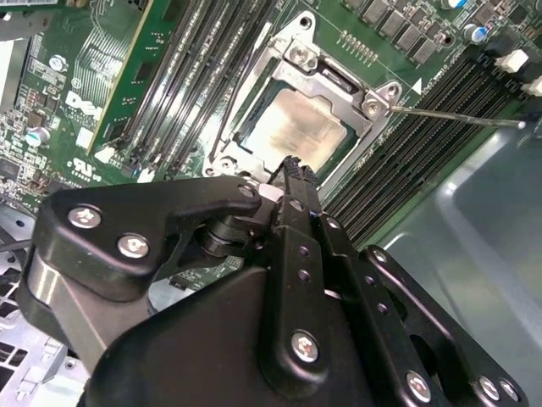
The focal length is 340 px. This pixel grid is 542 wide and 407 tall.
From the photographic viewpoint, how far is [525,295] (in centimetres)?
13.4

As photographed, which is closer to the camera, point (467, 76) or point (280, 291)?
point (280, 291)

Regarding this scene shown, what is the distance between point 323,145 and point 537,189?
0.102 m

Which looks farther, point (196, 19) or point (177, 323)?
point (196, 19)

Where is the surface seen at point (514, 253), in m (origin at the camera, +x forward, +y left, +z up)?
(0.147, -0.108, -0.023)

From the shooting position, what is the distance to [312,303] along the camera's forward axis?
7.5 cm

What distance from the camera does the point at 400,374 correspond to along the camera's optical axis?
0.065 metres

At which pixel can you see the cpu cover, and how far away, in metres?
(330, 80), 0.165 metres

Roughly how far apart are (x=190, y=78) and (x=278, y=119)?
0.049 m

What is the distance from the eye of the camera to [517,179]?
6.49 inches

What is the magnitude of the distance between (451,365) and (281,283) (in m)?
0.051

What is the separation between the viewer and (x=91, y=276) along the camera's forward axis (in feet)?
0.213

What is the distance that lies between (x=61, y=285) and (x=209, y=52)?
0.431ft

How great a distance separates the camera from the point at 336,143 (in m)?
0.181

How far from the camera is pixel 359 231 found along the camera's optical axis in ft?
0.716

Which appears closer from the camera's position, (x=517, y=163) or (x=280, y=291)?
(x=280, y=291)

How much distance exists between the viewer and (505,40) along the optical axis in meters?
0.143

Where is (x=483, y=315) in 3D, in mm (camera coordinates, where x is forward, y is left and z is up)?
(143, -93, -49)
